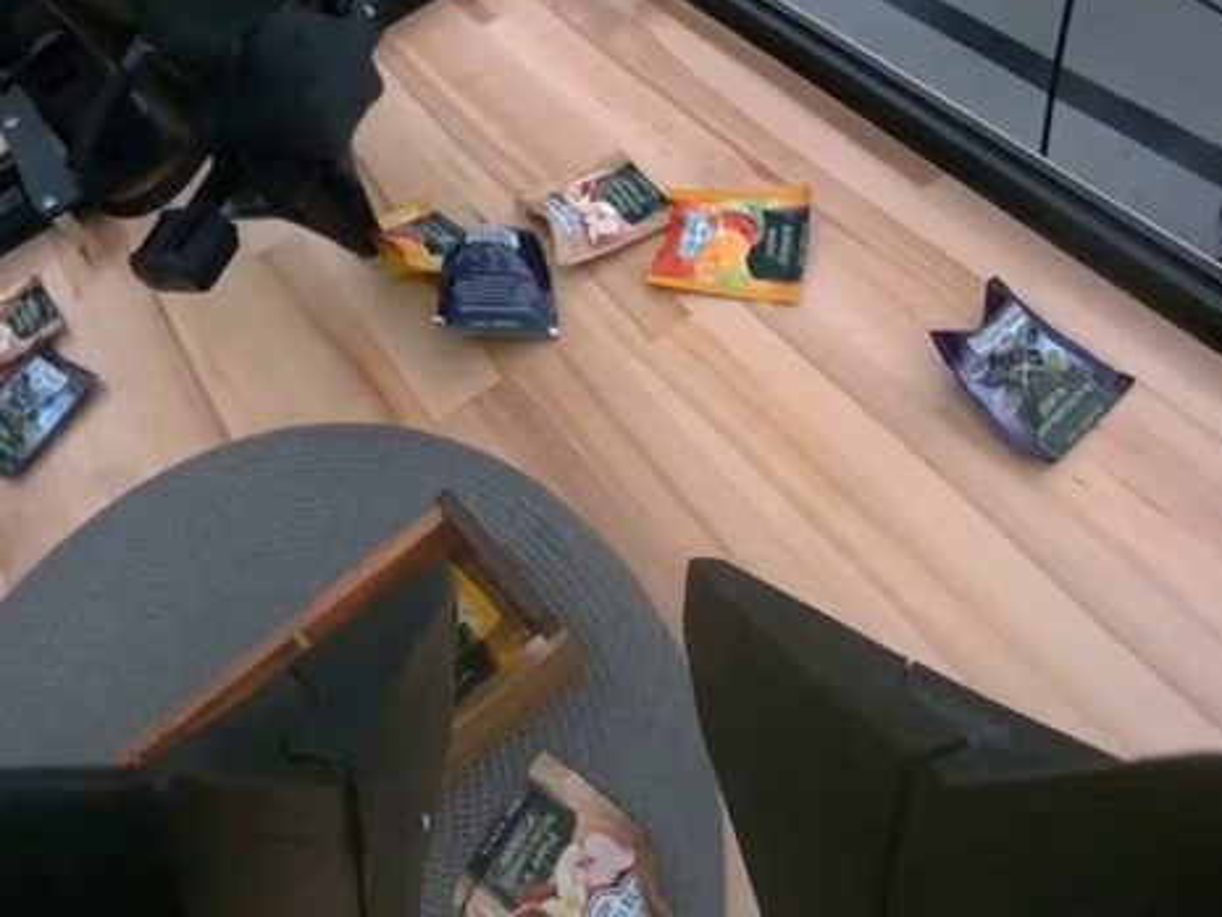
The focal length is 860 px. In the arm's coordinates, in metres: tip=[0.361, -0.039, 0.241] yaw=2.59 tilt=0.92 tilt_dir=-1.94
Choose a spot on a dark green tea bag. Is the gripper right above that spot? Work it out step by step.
Dark green tea bag: at (1044, 390)
Where the gripper would land: (677, 833)
Gap right in the picture ≈ 0.176 m
Gap up in the picture ≈ 0.170 m
Picture right, in the arm's axes = (cos(yaw), sin(yaw)) = (cos(2.59), sin(2.59)) = (-0.852, 0.524)
Picture up, in the arm's axes = (-sin(yaw), cos(yaw)) = (-0.524, -0.852)
Move = gap right × picture right + gap up × picture up = 0.176 × (-0.852, 0.524) + 0.170 × (-0.524, -0.852) = (-0.239, -0.053) m
Goal = tip + move = (0.361, -0.039) + (-0.239, -0.053) = (0.122, -0.092) m
Distance to move = √((-0.239)² + (-0.053)²) = 0.245 m
Lined up (within 0.02 m)? 0.245 ≥ 0.02, so no
